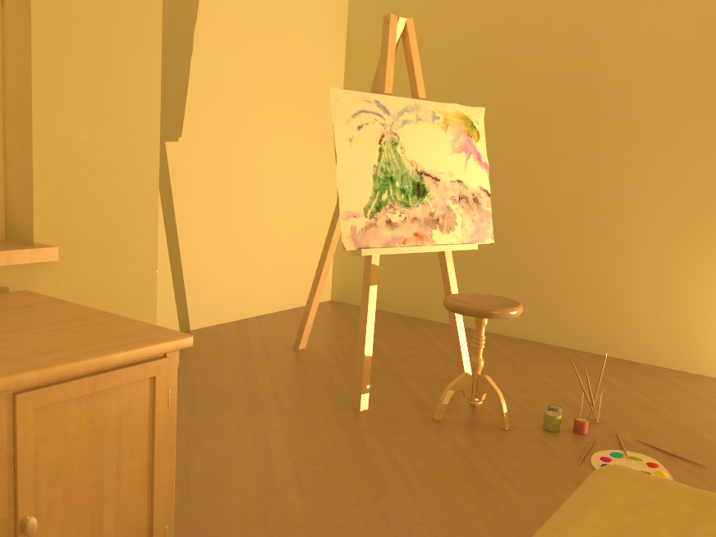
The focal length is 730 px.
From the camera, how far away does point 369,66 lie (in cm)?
542

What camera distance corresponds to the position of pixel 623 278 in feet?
14.9

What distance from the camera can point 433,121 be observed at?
143 inches

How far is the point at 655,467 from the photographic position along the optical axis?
2.91m

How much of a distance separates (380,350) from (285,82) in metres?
1.97

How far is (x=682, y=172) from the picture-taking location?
14.1 ft

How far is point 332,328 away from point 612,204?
194 centimetres

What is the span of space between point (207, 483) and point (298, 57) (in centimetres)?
340

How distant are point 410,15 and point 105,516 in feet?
14.5

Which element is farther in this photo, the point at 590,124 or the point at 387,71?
the point at 590,124

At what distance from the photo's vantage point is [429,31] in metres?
5.12

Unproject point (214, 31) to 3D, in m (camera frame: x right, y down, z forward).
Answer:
(-0.87, -1.43, 4.40)

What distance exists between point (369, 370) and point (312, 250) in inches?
89.4

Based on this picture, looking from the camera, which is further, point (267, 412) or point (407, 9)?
point (407, 9)

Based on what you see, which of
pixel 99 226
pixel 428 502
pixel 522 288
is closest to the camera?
pixel 99 226

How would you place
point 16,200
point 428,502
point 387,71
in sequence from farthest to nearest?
point 387,71, point 428,502, point 16,200

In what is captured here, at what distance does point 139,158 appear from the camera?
2341 mm

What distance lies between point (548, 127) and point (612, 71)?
1.63 feet

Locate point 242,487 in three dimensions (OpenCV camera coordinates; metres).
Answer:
(-0.40, 0.76, 2.49)

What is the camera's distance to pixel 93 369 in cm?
145

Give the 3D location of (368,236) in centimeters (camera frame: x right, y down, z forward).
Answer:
(5, -15, 331)

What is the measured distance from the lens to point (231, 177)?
15.4 ft
